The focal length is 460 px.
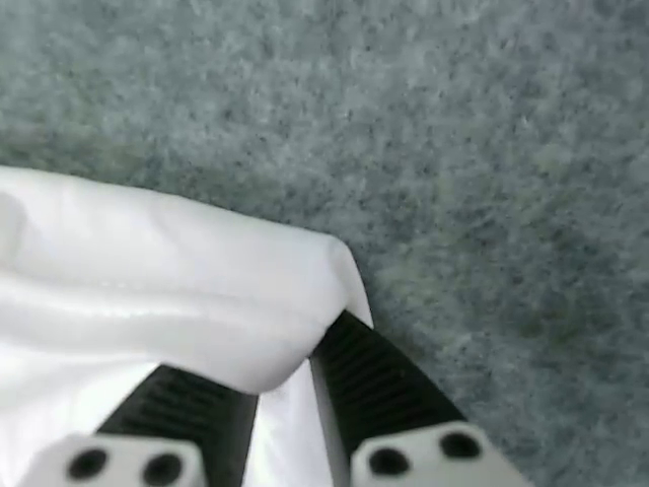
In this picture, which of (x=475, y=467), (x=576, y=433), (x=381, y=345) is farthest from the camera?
(x=576, y=433)

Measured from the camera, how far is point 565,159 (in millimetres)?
111

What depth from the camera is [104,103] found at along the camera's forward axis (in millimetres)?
118

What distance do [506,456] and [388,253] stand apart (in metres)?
0.072

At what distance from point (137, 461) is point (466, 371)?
9.0 centimetres

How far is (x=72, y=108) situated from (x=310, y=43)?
64mm

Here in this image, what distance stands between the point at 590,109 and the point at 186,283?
10.5 centimetres

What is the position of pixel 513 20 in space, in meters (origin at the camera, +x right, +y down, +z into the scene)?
(0.044, -0.048, 0.103)

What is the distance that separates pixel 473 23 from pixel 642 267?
74 millimetres

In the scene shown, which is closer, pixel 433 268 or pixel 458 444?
pixel 458 444

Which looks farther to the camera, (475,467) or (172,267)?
(172,267)

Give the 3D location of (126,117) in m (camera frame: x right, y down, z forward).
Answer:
(-0.049, -0.031, 0.118)

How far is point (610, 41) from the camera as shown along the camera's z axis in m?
0.103

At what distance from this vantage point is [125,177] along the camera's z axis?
122 millimetres

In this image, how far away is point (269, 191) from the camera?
0.119 meters

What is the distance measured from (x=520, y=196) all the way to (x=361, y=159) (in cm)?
4.0

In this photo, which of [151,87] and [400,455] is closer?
[400,455]

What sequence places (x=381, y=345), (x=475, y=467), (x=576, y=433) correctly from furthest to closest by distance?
(x=576, y=433) → (x=381, y=345) → (x=475, y=467)

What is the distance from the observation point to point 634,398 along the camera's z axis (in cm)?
12.8

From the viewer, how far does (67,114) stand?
11.9 cm

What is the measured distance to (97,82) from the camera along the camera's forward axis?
0.117 meters

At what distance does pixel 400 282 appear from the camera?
12.3cm

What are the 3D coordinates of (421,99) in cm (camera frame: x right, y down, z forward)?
(2.4, -3.3, 10.9)
